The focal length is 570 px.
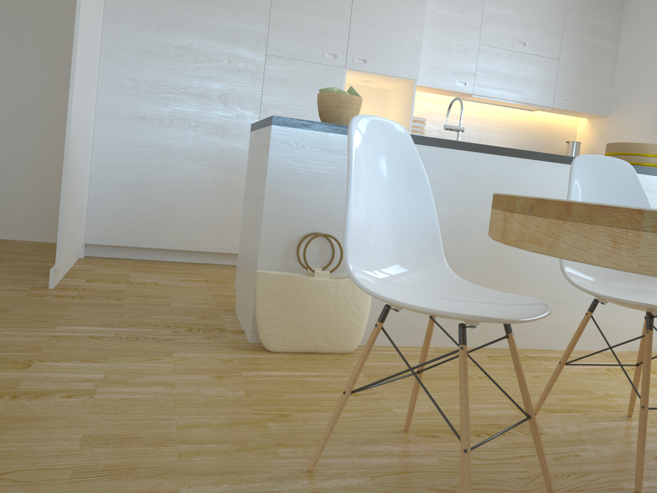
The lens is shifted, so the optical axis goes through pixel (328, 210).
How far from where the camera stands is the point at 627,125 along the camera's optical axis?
16.3 ft

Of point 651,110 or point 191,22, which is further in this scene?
point 651,110

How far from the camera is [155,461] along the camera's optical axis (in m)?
1.36

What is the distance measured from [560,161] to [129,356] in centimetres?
210

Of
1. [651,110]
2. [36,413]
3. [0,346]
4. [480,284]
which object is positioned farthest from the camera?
[651,110]

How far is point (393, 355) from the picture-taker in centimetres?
242

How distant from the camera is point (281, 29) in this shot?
4.09 m

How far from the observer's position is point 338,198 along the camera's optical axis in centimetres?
243

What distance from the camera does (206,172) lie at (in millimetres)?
4028

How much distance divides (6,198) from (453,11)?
378 centimetres

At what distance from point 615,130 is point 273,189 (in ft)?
13.0

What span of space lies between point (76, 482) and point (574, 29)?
513 centimetres

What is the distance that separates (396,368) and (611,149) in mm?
1868

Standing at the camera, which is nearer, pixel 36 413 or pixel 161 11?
pixel 36 413

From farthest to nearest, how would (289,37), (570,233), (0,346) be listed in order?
(289,37)
(0,346)
(570,233)

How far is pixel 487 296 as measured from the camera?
1468 millimetres

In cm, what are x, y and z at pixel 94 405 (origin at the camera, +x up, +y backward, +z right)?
(-56, -163, -67)

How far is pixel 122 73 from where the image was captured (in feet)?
12.5

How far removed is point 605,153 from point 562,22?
2.22 meters

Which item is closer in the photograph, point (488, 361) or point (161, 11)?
point (488, 361)

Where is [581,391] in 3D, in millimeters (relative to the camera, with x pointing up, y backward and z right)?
(-706, -2222, 990)

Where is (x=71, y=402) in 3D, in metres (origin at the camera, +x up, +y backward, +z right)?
(-0.55, -1.64, -0.74)

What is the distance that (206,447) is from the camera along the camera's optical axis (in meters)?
1.46
